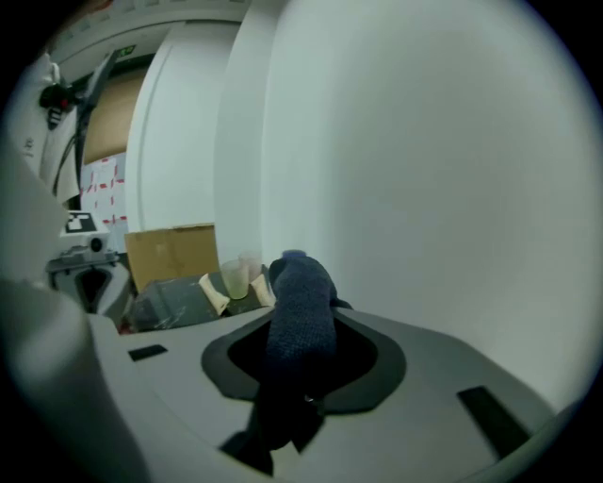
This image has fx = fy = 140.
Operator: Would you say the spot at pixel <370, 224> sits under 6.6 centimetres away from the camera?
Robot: no
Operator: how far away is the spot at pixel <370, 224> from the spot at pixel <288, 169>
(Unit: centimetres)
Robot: Best guess: 26.4 centimetres.
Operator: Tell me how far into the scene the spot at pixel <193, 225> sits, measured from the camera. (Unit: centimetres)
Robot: I'd say 74.2 centimetres.
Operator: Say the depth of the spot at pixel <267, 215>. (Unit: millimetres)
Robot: Approximately 540 millimetres.
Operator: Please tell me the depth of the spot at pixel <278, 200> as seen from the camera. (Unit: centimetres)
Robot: 41.8 centimetres, roughly.
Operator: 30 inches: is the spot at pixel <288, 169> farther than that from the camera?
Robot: no
